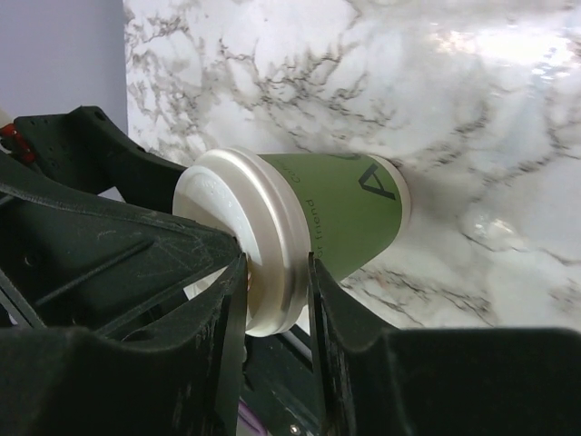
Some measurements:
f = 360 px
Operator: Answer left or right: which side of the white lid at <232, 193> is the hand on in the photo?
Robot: right
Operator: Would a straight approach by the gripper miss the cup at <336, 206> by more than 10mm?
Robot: yes
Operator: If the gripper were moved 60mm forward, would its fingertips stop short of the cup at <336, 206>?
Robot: no
